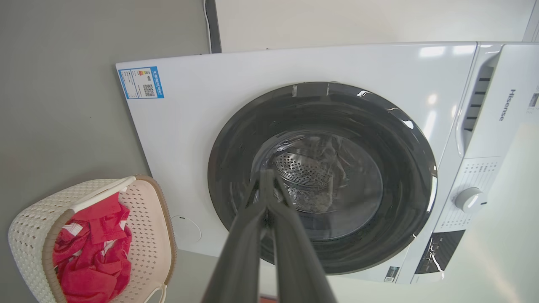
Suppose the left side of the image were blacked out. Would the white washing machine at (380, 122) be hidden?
No
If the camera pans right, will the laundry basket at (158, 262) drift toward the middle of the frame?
No
